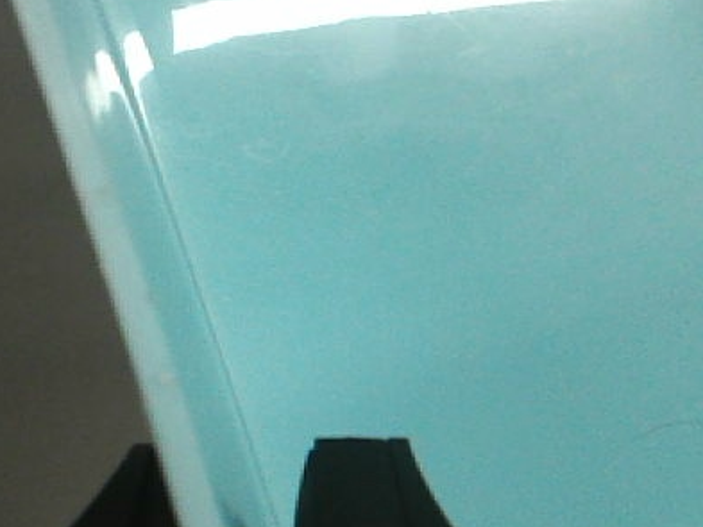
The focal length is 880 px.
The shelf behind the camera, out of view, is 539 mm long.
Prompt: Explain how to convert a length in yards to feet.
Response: Multiply the number of yards by 3 to get feet.

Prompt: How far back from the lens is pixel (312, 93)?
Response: 7.7 inches

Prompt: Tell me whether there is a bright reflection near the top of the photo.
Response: Yes, there is.

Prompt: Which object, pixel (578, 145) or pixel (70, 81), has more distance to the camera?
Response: Pixel (578, 145)

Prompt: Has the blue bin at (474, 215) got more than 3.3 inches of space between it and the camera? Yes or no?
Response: Yes

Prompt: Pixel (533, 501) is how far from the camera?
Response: 8.2 inches

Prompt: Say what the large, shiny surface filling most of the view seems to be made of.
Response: Smooth plastic, by the look of it.

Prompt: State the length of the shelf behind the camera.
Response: 539 mm

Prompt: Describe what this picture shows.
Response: A close-up of a glossy light-blue surface with a raised edge on the left, a bright reflection at the top, and dark gripper fingers at the bottom.

